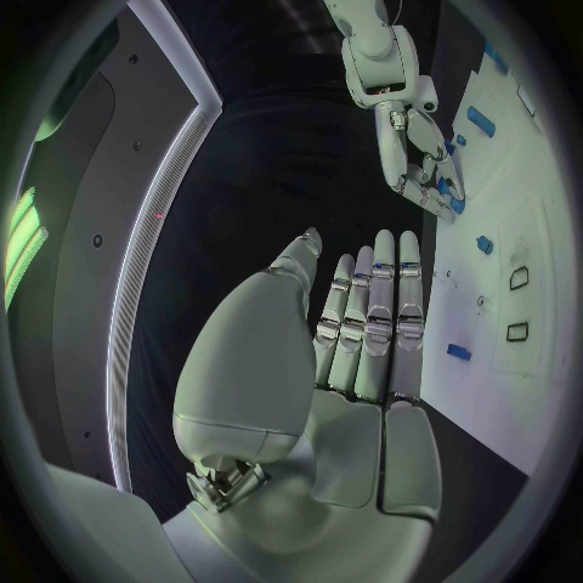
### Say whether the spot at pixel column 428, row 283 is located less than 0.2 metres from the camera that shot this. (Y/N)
N

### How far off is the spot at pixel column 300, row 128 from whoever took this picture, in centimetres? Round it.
65 centimetres

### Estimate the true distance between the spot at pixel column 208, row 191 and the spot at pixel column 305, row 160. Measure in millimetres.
544 millimetres

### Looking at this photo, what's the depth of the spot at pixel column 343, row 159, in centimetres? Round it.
57 centimetres

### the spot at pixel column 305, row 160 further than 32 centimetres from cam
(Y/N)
Y

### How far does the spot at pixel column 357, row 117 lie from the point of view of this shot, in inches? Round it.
25 inches

